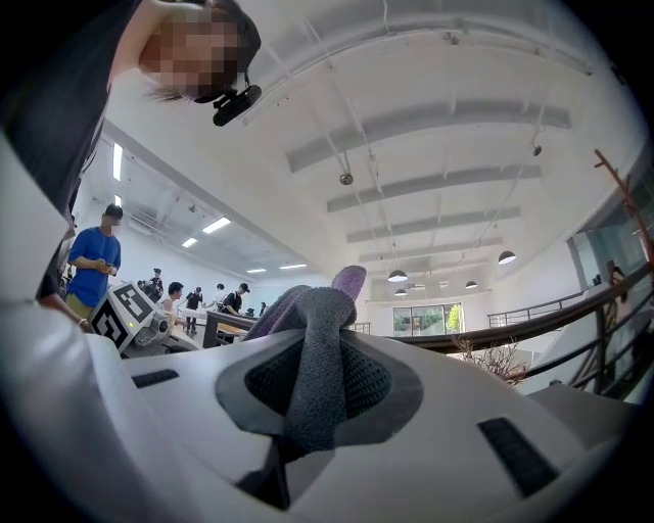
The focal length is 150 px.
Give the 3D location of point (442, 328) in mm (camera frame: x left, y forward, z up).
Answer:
(-5549, 5701, -3320)

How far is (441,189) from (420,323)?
5998 millimetres

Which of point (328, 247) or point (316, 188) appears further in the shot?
point (328, 247)

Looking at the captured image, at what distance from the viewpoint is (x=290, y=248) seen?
2.706 m

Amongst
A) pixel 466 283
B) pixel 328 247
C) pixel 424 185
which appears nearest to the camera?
pixel 424 185

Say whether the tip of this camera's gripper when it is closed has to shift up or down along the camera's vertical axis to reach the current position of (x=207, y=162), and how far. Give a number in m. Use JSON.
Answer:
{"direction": "up", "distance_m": 1.148}

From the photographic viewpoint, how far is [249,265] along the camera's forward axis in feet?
24.431

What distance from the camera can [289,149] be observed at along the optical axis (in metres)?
2.432

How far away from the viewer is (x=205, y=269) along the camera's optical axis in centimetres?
581.3

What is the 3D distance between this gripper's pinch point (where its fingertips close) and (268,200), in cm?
251.3

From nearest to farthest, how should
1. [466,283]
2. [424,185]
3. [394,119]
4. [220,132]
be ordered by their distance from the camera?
[220,132]
[394,119]
[424,185]
[466,283]

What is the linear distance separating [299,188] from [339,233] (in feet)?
6.984

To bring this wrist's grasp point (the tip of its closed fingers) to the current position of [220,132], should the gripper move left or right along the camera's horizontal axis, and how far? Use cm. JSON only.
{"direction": "left", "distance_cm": 133.4}

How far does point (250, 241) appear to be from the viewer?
19.774 feet

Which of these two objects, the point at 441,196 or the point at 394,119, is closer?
the point at 394,119

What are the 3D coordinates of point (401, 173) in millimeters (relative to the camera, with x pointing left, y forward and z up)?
(-1640, 2805, 1742)

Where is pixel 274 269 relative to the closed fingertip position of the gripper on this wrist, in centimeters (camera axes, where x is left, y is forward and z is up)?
(218.0, 675.0, -52.4)

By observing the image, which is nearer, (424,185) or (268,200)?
(268,200)

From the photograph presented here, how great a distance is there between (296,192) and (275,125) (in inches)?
51.84

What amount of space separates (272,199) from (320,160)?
107.1cm

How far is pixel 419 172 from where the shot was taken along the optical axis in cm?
269.3

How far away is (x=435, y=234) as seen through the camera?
4378mm

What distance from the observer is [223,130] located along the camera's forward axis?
151.4 cm

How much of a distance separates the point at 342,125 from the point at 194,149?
2087 mm

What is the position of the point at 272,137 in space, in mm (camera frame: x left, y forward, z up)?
(845, 2170, 2013)

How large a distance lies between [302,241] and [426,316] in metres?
6.804

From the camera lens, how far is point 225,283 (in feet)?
21.256
